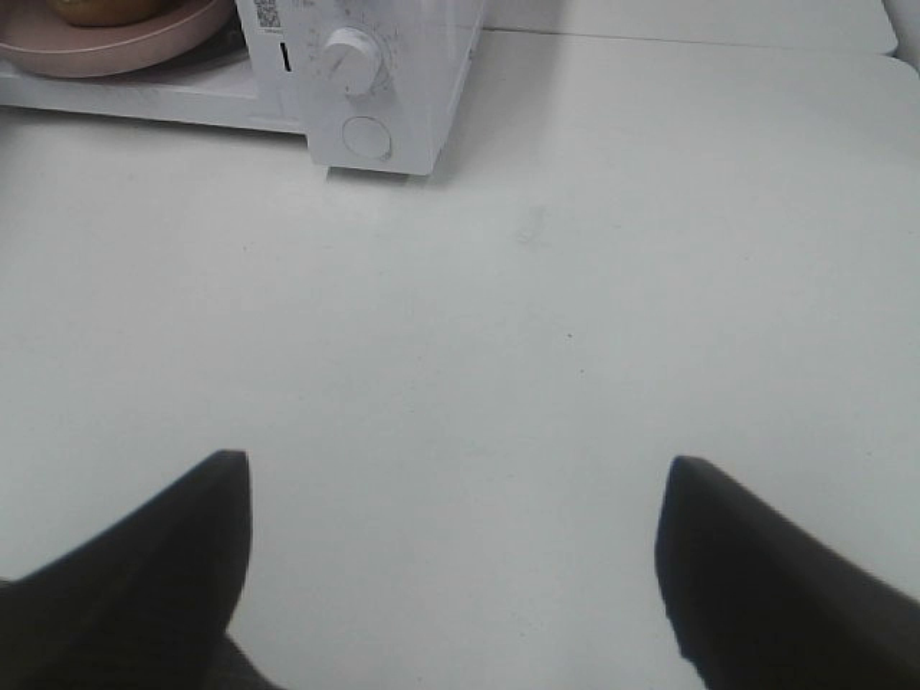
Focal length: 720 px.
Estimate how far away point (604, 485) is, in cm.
37.9
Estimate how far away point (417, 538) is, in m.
0.364
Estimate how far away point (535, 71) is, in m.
0.630
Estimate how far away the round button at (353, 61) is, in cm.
42.5
